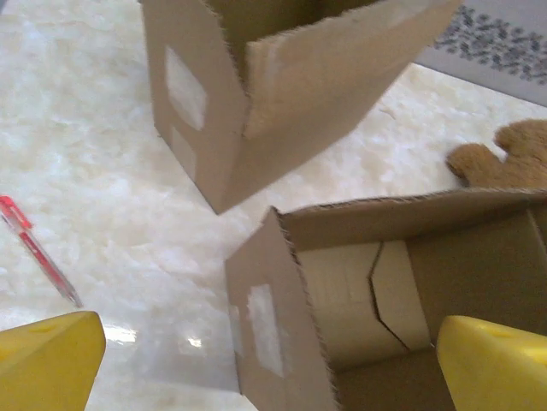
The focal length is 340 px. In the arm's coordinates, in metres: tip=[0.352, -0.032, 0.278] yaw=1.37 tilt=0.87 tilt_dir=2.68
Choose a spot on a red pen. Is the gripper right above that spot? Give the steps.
Red pen: pixel (38, 258)
Spot straight below the gripper: (190, 336)
Offset right in the picture ≈ -0.148 m
Offset up in the picture ≈ 0.067 m
Picture right, in the arm's axes = (cos(yaw), sin(yaw)) = (cos(1.37), sin(1.37)) = (0.199, 0.980)
Picture up, in the arm's axes = (-sin(yaw), cos(yaw)) = (-0.980, 0.199)
Move = offset right × picture right + offset up × picture up = -0.148 × (0.199, 0.980) + 0.067 × (-0.980, 0.199) = (-0.095, -0.132) m
Target = tip + move = (0.352, -0.032) + (-0.095, -0.132) = (0.257, -0.164) m
Distance to move = √((-0.095)² + (-0.132)²) = 0.163 m
Lined up (within 0.02 m)? 0.163 ≥ 0.02, so no
